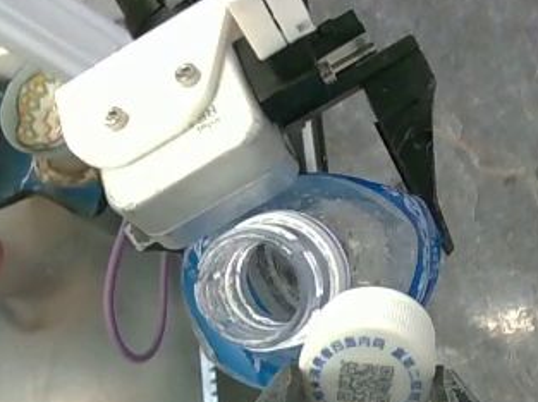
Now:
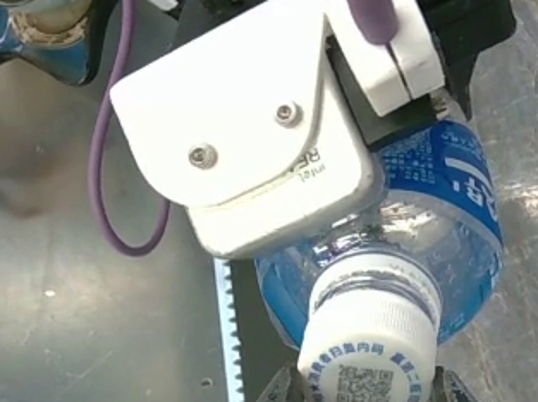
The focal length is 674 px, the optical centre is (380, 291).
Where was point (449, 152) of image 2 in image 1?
moved
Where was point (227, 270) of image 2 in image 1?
[213, 375]
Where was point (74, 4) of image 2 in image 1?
hidden
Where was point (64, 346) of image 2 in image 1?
out of view
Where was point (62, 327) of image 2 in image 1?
out of view
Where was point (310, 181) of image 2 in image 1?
moved
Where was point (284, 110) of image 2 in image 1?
moved
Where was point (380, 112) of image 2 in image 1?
moved
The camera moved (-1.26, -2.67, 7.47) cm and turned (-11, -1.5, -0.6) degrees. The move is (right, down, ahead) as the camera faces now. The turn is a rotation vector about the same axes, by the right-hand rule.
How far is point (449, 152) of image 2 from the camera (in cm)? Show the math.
Match in image 1: it moved, so can't triangulate
Estimated depth ≈ 17.8 cm
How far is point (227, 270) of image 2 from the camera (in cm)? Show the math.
Match in image 1: (213, 375)
Lens distortion: small
With the camera's turn undone = (213, 375) rotated by (11, 1.5, 0.6) degrees = (232, 243)
Parallax in y = 243 - 270 = -27 px
Pixels from centre = 243 - 291 = -48 px
Depth = (focal length * move down - pixels from centre * move ahead) / parallax = (674 * (-2.67) - (-48) * 7.47) / (-27) = (-1799.58 - (-358.56)) / (-27) = -1441.02 / (-27) = 53.4 cm
